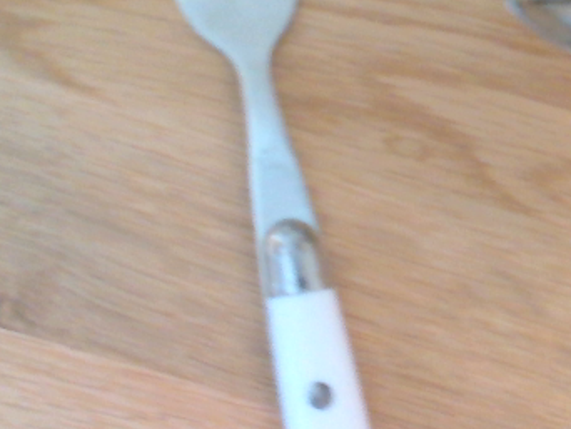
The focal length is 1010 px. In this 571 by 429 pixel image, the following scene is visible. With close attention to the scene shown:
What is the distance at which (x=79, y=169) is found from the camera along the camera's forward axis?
0.677 ft

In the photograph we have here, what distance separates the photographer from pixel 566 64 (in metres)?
0.20

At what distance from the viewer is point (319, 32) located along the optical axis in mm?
206

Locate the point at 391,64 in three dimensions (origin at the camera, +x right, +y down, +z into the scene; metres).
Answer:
(0.022, -0.031, 0.205)

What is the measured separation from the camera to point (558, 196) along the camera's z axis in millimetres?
201

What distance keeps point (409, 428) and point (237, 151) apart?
0.212 ft

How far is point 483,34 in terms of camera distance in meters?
0.20

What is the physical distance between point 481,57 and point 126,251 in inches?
3.22

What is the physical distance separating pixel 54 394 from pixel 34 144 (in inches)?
1.96

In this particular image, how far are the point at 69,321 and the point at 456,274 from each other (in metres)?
0.08

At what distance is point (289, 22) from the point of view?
0.21m

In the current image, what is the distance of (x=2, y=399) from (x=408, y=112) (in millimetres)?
98

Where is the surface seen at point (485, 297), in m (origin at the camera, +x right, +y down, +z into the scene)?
(0.040, 0.017, 0.200)

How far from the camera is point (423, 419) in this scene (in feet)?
0.65

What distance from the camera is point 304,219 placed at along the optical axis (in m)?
0.20

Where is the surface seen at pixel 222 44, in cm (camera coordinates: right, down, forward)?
(-1.3, -3.4, 20.4)

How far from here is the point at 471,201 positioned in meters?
0.20

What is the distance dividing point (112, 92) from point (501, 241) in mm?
84
